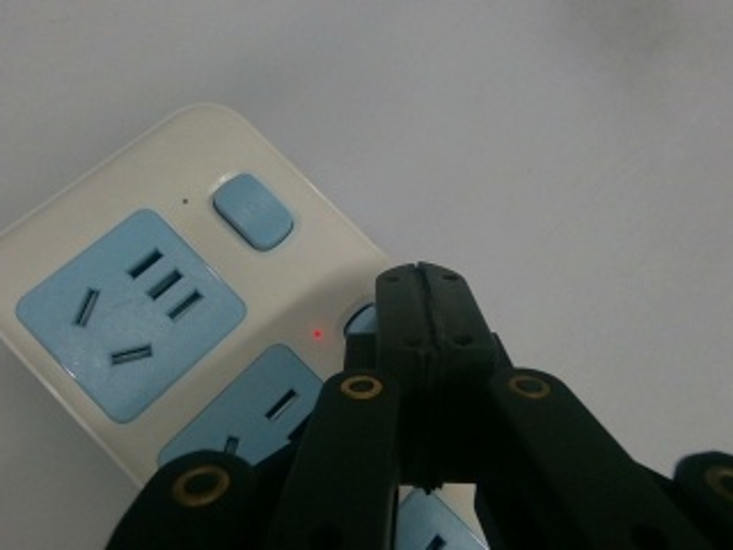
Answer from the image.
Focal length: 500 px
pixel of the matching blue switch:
(253, 209)
